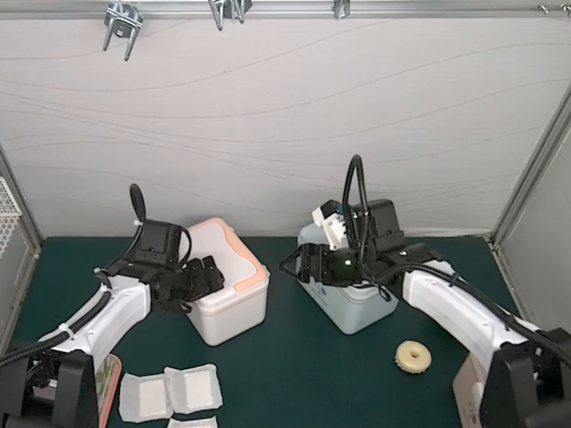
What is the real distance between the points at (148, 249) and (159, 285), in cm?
7.9
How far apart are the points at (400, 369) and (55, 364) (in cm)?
70.7
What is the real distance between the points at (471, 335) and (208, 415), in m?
0.521
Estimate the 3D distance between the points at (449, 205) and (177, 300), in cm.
74.1
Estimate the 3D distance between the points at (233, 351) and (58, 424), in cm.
56.8
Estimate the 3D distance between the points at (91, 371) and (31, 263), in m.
0.836
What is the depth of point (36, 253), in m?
1.251
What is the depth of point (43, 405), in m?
0.529
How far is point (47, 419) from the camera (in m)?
0.513
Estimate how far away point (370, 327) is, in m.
1.060
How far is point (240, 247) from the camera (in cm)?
102.0
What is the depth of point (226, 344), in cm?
104.5
